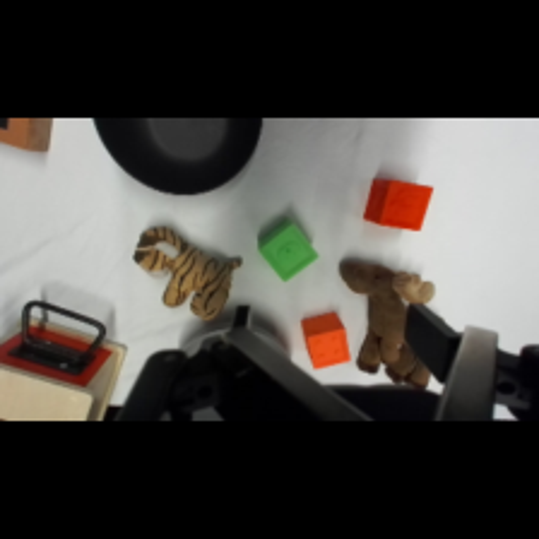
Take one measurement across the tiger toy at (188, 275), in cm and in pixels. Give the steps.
Actual size ≈ 12.1 cm
Edge pixels: (136, 251), (228, 293)
Size in the image = sqrt((228 - 136)^2 + (293 - 251)^2) = 101 px
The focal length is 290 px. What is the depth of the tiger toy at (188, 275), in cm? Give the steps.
Distance from the camera = focal length * actual size / size in the image = 290 * 12.1 / 101 = 34.7 cm
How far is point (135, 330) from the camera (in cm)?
43.2
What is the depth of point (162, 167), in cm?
35.2
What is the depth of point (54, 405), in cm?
34.7
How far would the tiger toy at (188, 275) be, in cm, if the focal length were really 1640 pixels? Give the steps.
Distance from the camera = focal length * actual size / size in the image = 1640 * 12.1 / 101 = 196.5 cm
